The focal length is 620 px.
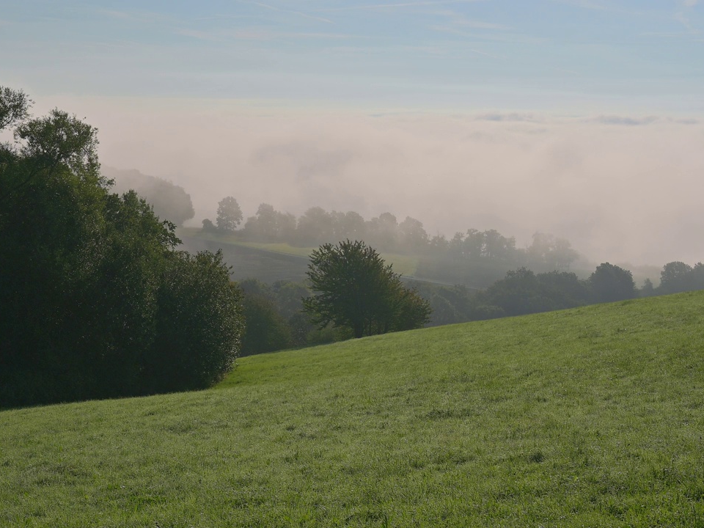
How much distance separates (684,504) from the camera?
10.2m

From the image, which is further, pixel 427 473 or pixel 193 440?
pixel 193 440

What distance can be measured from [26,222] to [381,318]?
161 ft

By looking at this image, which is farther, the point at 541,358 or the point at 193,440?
the point at 541,358

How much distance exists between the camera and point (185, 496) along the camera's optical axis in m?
13.4

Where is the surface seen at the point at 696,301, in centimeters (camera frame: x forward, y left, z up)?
(3825, -2018, -218)

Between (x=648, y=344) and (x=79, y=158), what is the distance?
120ft

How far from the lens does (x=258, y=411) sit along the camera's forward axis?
23070 millimetres

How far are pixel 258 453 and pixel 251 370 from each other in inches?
1199

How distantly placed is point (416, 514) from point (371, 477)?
2.47 metres

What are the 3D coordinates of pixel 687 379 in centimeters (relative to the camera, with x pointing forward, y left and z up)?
(2026, -1043, -361)

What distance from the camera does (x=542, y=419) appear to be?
1757 cm

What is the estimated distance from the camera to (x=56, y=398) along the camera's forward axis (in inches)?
1404

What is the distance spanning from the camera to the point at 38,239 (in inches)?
1491

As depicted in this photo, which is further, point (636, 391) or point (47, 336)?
point (47, 336)

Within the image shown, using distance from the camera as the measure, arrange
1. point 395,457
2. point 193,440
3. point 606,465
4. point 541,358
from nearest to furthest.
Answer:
point 606,465
point 395,457
point 193,440
point 541,358

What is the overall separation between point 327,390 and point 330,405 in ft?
12.7

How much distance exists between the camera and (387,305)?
79.5m

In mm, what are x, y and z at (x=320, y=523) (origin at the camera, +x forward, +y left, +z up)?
(11300, 574, -4724)

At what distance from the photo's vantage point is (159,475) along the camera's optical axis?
15.2m

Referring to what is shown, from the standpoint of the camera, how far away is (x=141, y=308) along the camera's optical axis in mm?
40056

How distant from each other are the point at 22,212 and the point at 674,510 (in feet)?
130

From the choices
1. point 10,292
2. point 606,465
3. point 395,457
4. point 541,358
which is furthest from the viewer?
point 10,292
